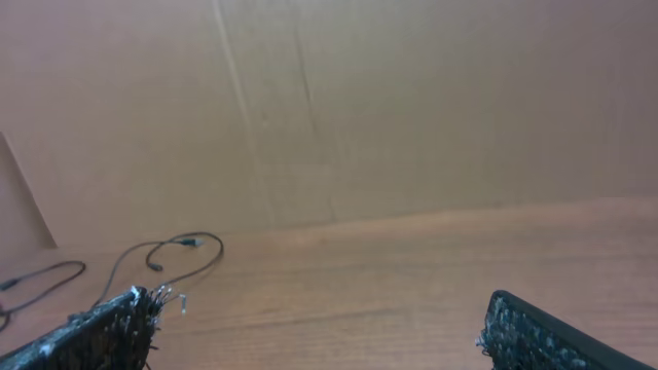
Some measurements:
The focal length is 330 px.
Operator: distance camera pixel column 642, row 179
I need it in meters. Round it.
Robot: around 0.52 meters
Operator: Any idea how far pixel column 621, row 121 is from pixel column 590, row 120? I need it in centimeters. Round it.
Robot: around 4 centimeters
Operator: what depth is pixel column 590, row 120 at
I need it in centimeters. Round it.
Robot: around 51 centimeters
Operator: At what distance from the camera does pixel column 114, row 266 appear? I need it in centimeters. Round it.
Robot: around 72 centimeters
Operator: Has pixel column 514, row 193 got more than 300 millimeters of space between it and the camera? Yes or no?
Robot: yes
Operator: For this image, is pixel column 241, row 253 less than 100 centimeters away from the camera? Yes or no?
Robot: yes
